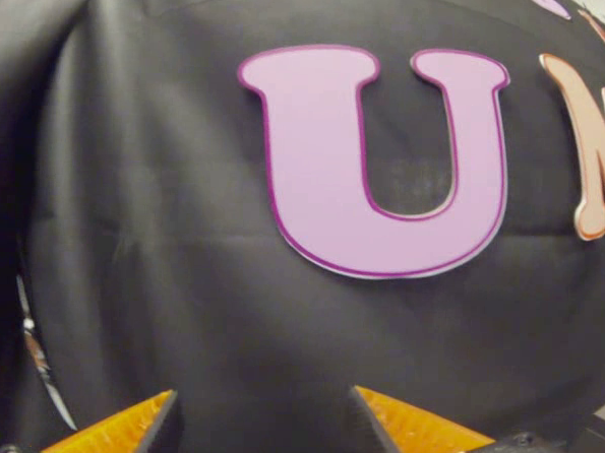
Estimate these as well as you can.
Prompt: How far from the camera would you say point (422, 107) is, in meters?
Response: 0.325 metres

Prompt: How far from the camera would you say point (389, 201) is, in meters?
Response: 0.322 metres

Prompt: How far from the camera would you say point (292, 358) is, in meters?
Response: 0.306 metres

